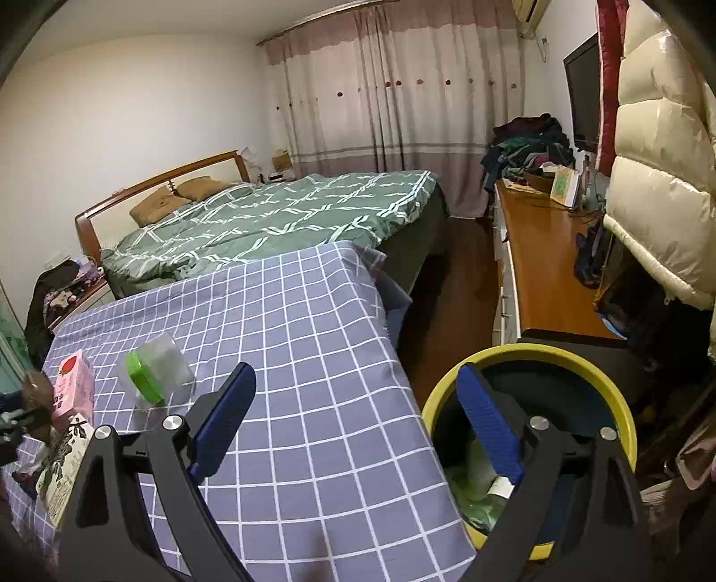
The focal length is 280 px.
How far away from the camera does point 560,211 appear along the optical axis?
1.03 meters

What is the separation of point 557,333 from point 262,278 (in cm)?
55.2

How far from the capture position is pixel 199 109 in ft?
6.84

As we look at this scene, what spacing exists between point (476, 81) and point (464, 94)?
8.22 inches

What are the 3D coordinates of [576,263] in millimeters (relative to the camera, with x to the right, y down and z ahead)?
(649, -87, 611)

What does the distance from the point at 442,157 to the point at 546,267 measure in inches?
88.56

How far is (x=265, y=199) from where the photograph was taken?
185.5 centimetres

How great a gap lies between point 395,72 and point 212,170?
217.3 centimetres

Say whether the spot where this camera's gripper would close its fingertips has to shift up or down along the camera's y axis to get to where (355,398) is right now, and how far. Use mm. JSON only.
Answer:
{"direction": "down", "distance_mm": 44}

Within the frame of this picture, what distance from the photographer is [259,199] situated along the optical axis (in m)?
1.89

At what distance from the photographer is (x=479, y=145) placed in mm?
2230

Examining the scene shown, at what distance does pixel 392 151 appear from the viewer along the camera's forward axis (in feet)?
8.69

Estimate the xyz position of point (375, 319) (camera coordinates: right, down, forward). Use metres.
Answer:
(0.020, 0.026, 0.271)

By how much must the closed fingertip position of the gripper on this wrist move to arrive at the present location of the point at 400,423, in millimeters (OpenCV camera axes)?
(31, 56, 48)

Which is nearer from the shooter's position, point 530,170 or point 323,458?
point 323,458

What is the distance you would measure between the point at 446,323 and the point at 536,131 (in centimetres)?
174.6

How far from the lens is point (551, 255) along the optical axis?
0.70 m

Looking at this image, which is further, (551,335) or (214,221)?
(214,221)

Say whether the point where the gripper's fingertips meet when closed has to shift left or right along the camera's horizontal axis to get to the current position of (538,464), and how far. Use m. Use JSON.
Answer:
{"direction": "right", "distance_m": 0.046}

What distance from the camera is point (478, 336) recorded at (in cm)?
131.9

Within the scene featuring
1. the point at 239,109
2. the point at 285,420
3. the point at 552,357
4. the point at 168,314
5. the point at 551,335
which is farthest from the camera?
the point at 239,109

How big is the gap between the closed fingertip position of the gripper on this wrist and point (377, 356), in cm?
10.8

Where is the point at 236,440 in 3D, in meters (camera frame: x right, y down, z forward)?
(-0.091, 0.113, 0.175)

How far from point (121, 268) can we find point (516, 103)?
3.60 m

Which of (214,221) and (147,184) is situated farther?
(147,184)

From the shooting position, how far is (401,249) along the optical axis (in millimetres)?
1162

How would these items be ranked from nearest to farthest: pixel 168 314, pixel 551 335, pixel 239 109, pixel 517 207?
pixel 168 314, pixel 551 335, pixel 517 207, pixel 239 109
